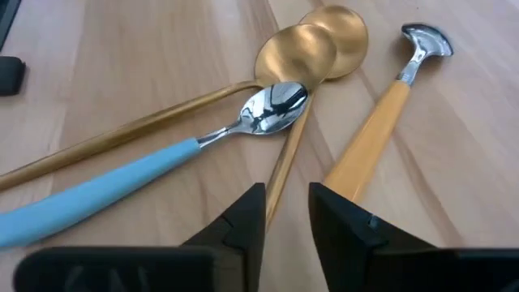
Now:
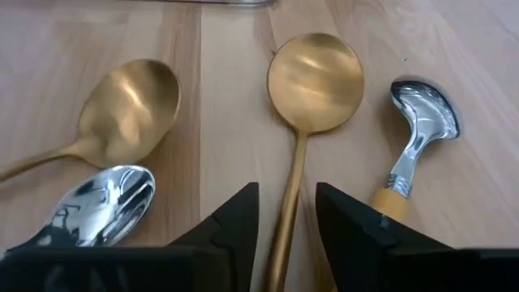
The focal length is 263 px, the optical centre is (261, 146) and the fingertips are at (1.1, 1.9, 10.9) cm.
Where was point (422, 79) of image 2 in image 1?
[425, 23]
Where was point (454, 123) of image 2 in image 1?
[449, 48]
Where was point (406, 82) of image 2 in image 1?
[413, 25]
